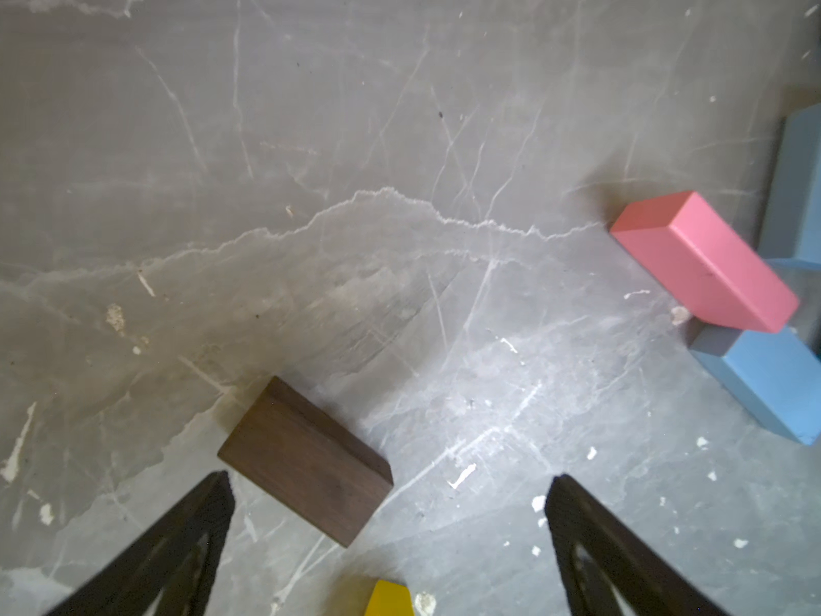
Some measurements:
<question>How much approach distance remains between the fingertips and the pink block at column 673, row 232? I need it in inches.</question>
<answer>2.2in</answer>
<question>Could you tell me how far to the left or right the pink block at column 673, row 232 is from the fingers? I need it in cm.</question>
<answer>Right by 10.1cm</answer>
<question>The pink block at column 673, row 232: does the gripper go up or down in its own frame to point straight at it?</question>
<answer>Up</answer>
